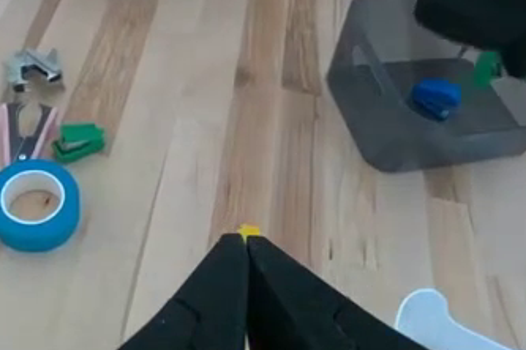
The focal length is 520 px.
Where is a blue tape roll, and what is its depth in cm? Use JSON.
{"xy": [26, 175], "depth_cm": 35.9}
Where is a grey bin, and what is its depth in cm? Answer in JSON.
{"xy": [370, 87], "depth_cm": 41.1}
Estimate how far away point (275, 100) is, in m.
0.465
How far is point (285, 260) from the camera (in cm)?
8.8
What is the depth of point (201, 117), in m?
0.441
